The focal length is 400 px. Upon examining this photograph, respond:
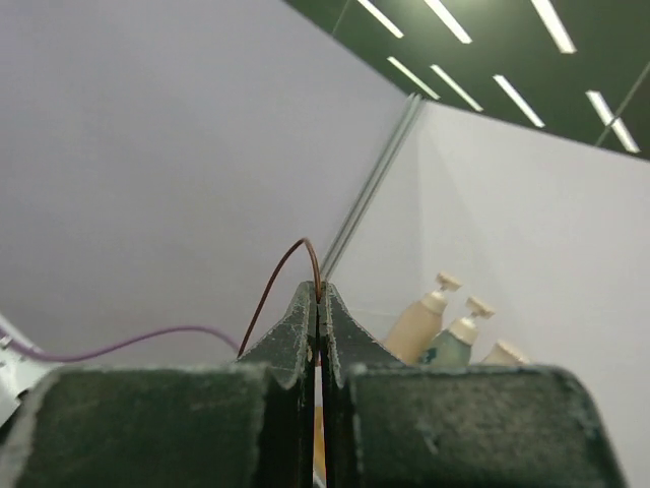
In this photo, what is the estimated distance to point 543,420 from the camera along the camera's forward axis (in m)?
0.031

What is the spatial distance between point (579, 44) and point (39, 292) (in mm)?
3364

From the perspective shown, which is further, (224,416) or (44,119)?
(44,119)

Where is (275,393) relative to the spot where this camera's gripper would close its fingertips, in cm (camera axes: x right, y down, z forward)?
(-0.3, -0.3, -10.8)

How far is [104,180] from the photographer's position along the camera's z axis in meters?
0.741

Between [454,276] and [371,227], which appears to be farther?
[371,227]

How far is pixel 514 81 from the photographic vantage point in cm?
328.0

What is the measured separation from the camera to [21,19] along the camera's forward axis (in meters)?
0.598

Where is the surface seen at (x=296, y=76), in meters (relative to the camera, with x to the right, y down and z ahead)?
(-0.058, -0.356, 0.840)

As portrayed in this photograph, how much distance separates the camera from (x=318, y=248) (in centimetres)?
107.2

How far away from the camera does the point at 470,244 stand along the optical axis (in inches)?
32.11

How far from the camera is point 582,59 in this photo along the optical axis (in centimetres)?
276.4

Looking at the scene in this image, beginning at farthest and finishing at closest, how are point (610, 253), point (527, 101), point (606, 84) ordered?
1. point (527, 101)
2. point (606, 84)
3. point (610, 253)

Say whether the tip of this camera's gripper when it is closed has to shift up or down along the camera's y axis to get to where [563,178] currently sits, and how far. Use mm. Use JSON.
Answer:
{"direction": "up", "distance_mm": 138}

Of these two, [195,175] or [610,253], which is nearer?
[610,253]

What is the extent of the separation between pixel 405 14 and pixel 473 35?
2.160ft

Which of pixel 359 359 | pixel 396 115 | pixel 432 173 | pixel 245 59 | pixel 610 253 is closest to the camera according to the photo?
pixel 359 359

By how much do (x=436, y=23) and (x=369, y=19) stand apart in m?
0.595

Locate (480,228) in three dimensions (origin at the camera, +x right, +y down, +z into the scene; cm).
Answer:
(32.1, -3.3, 80.7)

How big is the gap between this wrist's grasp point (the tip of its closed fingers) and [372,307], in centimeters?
84.0

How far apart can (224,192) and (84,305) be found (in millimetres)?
374

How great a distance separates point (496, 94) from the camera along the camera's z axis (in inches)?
138.15

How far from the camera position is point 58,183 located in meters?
0.705

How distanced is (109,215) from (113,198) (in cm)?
3.4

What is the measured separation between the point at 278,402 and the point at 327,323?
0.062 meters

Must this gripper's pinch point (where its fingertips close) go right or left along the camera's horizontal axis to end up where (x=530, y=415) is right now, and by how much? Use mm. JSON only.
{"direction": "right", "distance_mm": 19}

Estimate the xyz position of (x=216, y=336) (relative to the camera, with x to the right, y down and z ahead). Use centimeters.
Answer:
(-27.7, 23.8, 103.2)
